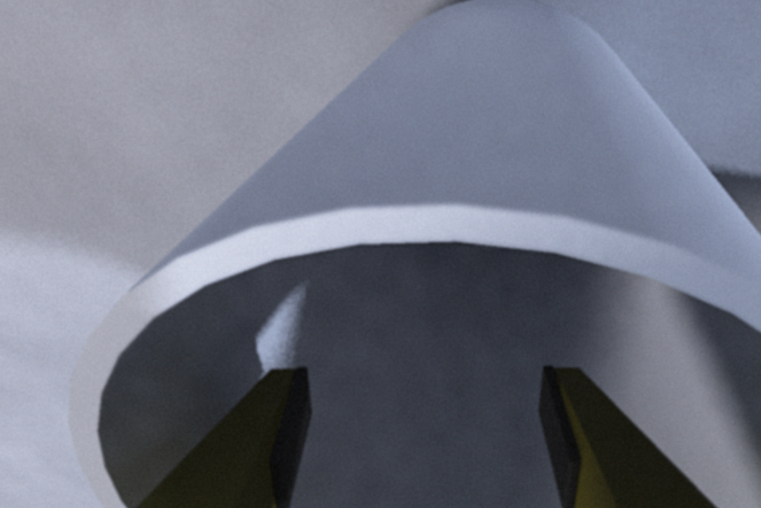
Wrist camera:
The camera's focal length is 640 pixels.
How far off are the gripper fingertips from the cup?
=> 1.8 inches
How far off are the gripper fingertips from pixel (59, 392)?
=> 7.2 inches
How far off are the gripper fingertips from pixel (588, 38)?
=> 2.5 inches
How far off are the gripper fingertips from pixel (381, 47)?
=> 2.9 inches
